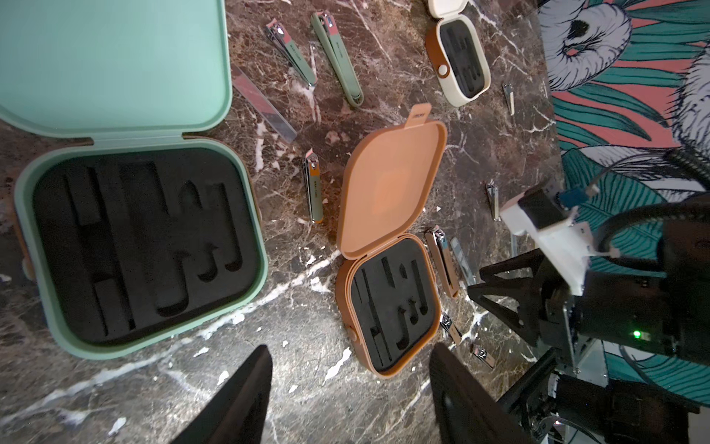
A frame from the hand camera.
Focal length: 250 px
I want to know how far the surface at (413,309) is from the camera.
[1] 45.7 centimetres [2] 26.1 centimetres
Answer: [2]
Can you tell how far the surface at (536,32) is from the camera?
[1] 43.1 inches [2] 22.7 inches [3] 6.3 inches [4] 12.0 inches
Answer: [2]
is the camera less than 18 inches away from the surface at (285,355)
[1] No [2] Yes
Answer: [2]
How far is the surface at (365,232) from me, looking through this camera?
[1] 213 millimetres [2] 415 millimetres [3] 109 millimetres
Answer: [1]
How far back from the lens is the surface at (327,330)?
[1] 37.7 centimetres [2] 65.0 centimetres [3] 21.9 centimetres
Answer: [3]
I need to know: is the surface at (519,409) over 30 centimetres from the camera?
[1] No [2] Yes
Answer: [2]
